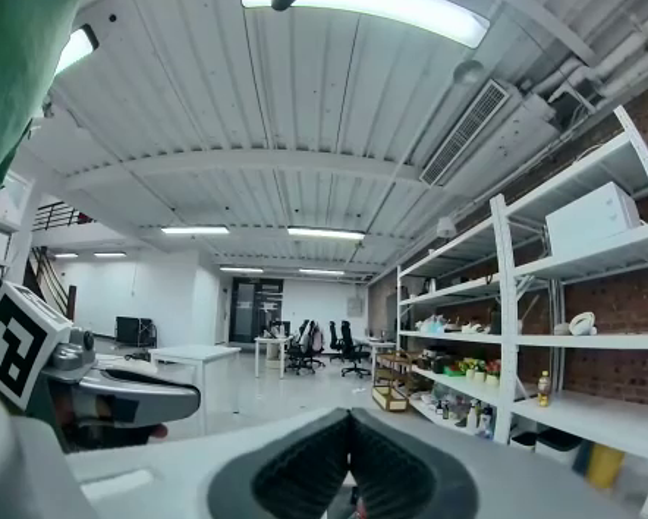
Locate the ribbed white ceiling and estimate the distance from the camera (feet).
(320, 116), 6.3 ft

